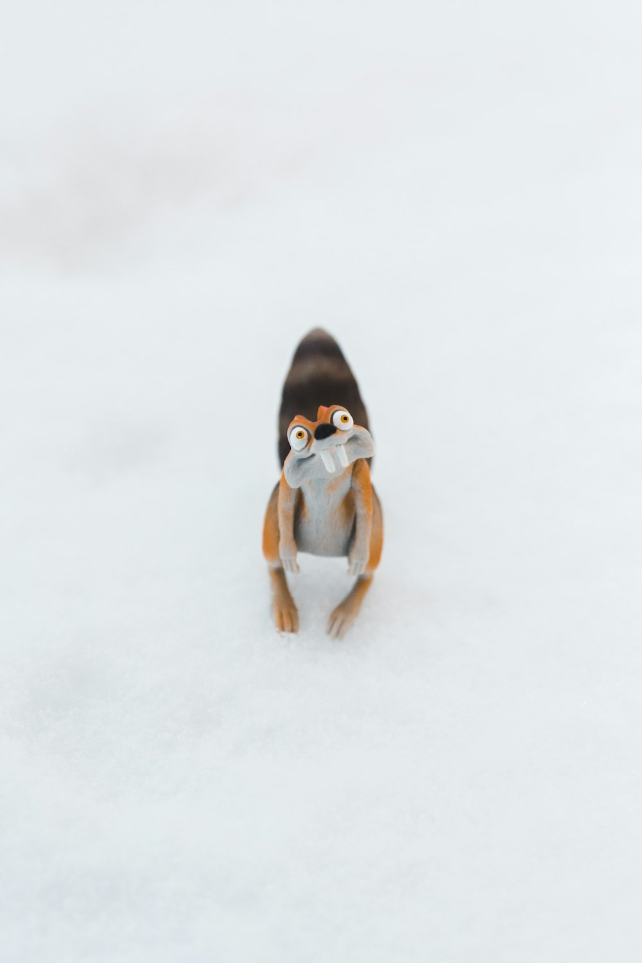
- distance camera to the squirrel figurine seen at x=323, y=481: 0.286 metres
